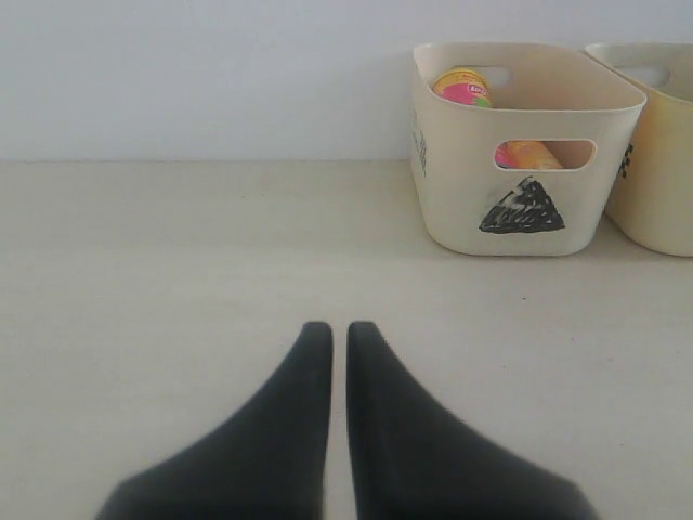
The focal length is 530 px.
- depth diff the point at (436, 248) - the point at (46, 436): 182 mm
- depth diff the point at (61, 52) - the point at (566, 381): 228 mm
- depth diff the point at (376, 281) - the point at (423, 438): 395 mm
- depth of the point at (680, 281): 467 mm
